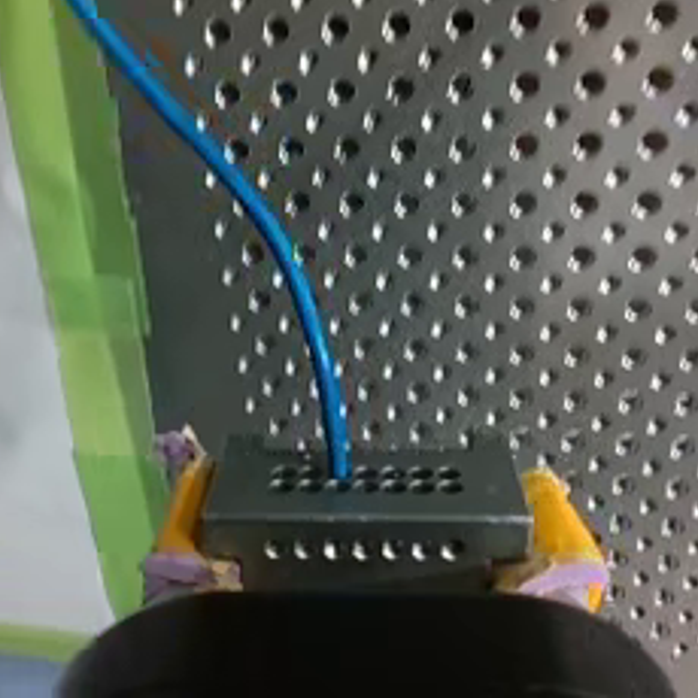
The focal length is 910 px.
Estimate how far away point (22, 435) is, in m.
0.416
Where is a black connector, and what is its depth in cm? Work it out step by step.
Location: (362, 514)
Edge pixels: (204, 512), (526, 512)
Apparent size = 526 - 204 = 322 px
True size ≈ 4.2 cm
Distance = focal length · true size / apparent size = 910 · 4.2 / 322 = 11.9 cm
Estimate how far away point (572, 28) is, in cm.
27.9
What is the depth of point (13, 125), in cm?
33.3
